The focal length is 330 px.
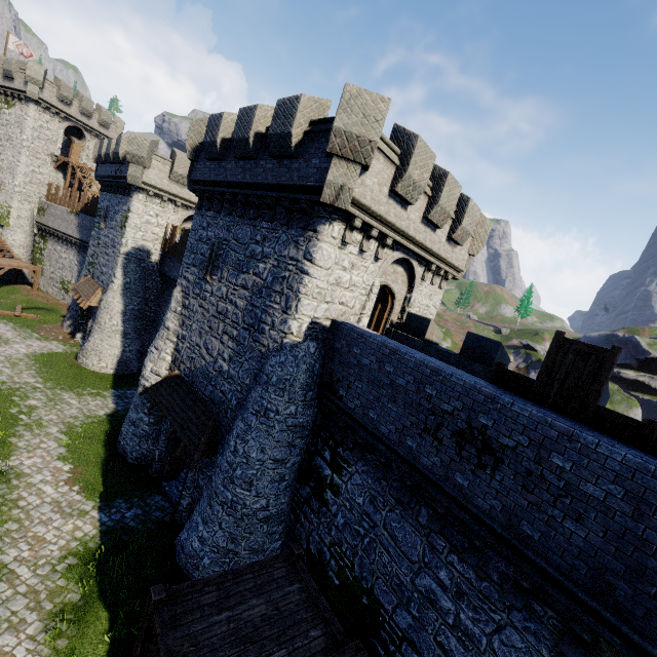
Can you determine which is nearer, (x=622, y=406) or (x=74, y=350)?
(x=74, y=350)

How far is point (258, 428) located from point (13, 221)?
44848mm

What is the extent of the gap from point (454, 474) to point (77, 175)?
48.3 m

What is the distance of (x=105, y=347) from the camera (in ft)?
80.9

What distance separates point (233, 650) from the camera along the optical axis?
23.5ft

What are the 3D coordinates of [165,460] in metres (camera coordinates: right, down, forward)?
(-7.84, 6.35, 15.82)

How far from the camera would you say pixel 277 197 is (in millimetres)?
11656

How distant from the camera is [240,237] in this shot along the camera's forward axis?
13648 millimetres

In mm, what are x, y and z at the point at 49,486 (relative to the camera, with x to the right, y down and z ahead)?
(-11732, 6633, 13828)

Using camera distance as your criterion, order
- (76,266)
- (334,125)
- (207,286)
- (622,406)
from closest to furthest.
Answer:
(334,125)
(207,286)
(76,266)
(622,406)

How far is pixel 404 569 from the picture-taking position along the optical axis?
8.74 meters

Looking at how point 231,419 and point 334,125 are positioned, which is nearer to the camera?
point 334,125

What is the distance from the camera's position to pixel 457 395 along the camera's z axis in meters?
7.86

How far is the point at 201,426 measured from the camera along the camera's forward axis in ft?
43.0

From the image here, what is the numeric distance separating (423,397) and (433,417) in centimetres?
55

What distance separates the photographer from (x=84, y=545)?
38.9ft

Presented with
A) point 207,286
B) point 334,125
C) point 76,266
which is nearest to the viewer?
point 334,125

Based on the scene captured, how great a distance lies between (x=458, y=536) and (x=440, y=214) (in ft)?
36.2

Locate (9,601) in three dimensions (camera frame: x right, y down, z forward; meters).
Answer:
(-9.26, 7.91, 9.54)

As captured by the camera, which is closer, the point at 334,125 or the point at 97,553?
the point at 334,125

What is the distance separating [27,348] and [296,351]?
1009 inches

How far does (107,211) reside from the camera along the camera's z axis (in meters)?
27.3

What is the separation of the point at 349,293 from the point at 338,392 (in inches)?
145
